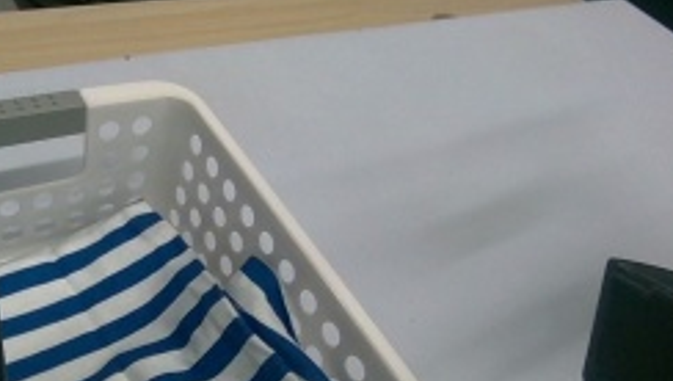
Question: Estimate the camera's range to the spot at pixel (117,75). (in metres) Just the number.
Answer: 0.362

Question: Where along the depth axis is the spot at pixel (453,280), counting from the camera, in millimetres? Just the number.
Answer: 337

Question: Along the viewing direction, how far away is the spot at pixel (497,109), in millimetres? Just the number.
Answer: 483

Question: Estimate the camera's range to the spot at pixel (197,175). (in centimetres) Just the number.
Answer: 25.1

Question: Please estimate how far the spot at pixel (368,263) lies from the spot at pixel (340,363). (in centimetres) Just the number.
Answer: 12.5

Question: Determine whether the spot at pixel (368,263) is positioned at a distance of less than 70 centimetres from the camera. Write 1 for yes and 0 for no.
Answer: 1

